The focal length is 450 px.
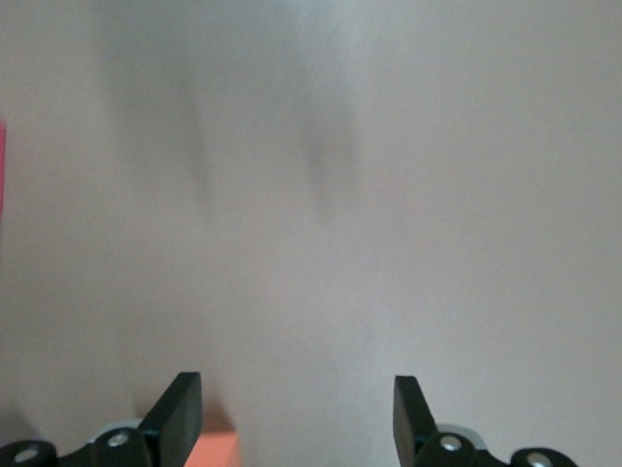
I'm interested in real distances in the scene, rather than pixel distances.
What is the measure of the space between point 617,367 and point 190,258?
1.016 feet

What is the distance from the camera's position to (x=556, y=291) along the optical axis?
1.005 feet

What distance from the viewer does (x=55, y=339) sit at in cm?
31.6

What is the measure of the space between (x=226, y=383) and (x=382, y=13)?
26.9 cm

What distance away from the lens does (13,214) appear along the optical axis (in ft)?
1.00

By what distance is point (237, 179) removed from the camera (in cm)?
30.1

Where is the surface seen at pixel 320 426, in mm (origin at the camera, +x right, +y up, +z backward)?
(7, -138, -320)

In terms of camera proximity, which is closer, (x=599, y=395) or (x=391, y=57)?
(x=391, y=57)

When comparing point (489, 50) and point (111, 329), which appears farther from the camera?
point (111, 329)

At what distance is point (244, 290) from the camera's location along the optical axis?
0.31 metres

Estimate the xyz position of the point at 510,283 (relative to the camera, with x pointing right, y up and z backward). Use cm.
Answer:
(13.7, -3.4, -30.6)

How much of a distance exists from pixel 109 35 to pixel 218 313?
19.4cm

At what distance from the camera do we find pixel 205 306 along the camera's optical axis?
311 millimetres

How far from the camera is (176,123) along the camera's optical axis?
297 mm

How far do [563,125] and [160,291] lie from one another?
0.29m

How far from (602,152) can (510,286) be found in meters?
0.11

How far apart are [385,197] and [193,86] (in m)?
0.14

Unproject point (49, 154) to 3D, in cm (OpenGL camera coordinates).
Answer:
(-17.2, 5.2, -30.1)

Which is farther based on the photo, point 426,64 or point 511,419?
point 511,419

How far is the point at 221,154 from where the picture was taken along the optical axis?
299 millimetres

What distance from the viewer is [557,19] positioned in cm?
28.6
